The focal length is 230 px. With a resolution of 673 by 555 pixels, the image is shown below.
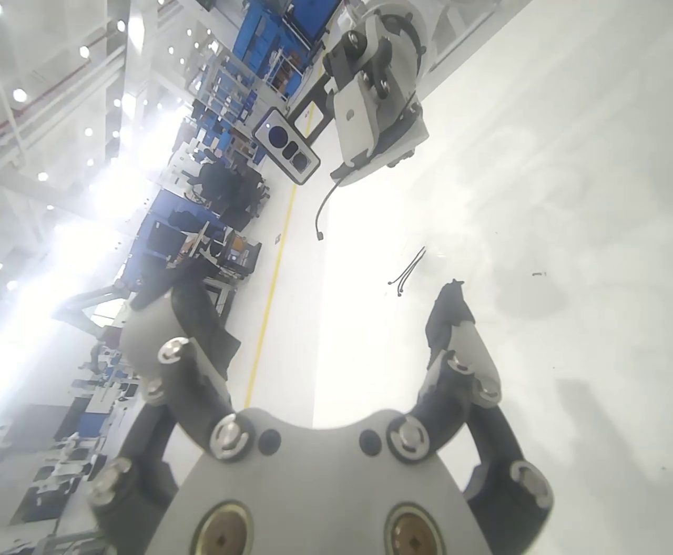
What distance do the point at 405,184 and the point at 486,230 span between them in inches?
8.94

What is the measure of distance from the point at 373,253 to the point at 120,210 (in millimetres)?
6756

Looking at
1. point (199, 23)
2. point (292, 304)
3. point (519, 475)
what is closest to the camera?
point (519, 475)

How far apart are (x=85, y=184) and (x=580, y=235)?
7.609 m

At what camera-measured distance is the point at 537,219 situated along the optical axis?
0.287m

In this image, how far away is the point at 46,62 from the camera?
4.298 m

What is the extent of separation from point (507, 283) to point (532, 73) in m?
0.352

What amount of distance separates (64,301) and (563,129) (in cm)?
395.4

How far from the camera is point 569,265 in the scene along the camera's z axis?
0.248 meters

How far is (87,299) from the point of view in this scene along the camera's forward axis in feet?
8.943

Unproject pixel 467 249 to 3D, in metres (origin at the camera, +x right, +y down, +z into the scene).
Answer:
(0.210, -0.038, 0.342)

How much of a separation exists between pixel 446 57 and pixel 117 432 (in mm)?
7860

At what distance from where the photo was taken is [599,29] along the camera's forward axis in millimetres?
315

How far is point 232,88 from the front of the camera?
15.756 feet

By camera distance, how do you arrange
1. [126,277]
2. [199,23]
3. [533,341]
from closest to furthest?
[533,341] → [126,277] → [199,23]

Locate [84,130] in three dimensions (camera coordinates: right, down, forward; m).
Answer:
(-5.150, -3.141, 5.065)

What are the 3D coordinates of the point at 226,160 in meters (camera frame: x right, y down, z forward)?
(-1.855, -2.217, 4.499)

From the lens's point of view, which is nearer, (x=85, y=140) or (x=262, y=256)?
(x=262, y=256)

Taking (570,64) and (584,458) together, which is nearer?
(584,458)

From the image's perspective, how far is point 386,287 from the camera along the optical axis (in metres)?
0.433

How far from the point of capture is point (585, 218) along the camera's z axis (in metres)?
0.252

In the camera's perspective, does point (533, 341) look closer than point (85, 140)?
Yes

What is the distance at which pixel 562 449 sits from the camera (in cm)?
20.4
